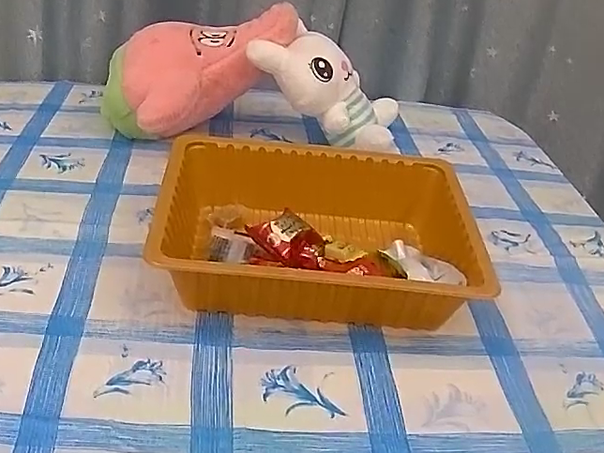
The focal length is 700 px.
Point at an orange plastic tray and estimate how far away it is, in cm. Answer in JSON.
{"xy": [328, 171], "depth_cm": 66.3}
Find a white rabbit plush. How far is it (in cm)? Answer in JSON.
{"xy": [328, 84], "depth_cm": 73.8}
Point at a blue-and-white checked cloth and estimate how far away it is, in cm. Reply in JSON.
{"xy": [242, 404], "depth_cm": 48.0}
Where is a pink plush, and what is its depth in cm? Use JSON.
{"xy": [186, 82], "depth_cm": 73.4}
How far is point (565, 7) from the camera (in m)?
0.958
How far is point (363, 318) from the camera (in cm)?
55.4
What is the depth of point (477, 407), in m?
0.497
